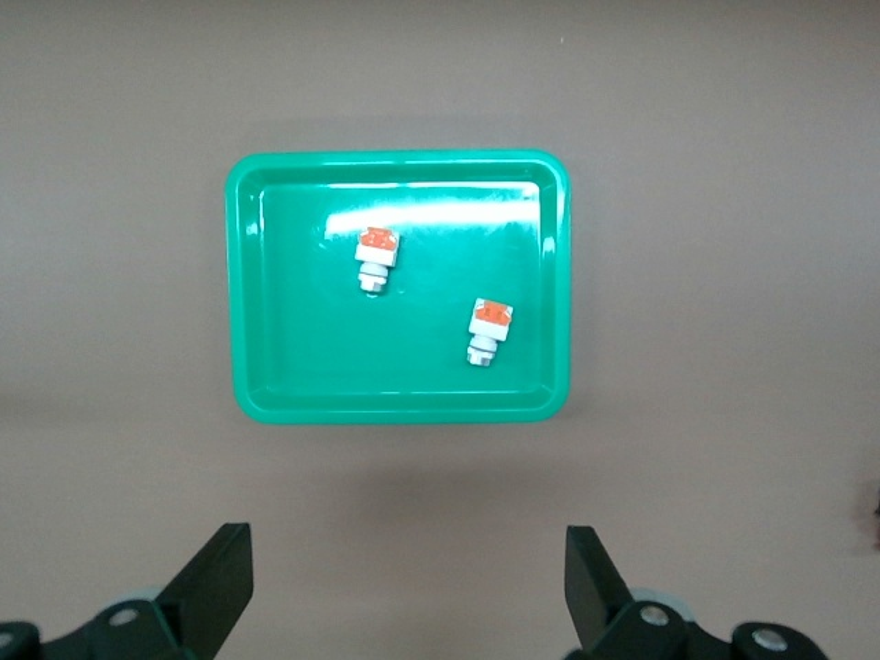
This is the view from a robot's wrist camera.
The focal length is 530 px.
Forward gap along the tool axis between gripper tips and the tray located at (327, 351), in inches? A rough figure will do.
Moving straight along its axis, the tool tip reaches the level of the tray located at (327, 351) after 15in.

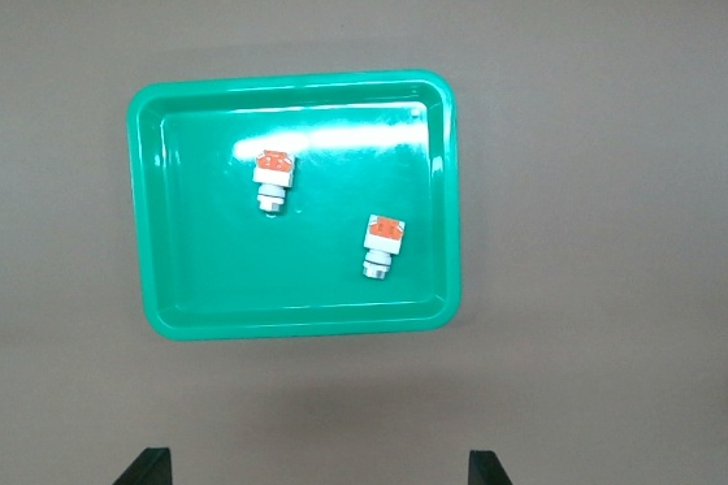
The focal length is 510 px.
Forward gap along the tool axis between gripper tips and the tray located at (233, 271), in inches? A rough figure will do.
Moving straight along its axis, the tool tip reaches the level of the tray located at (233, 271) after 15in.

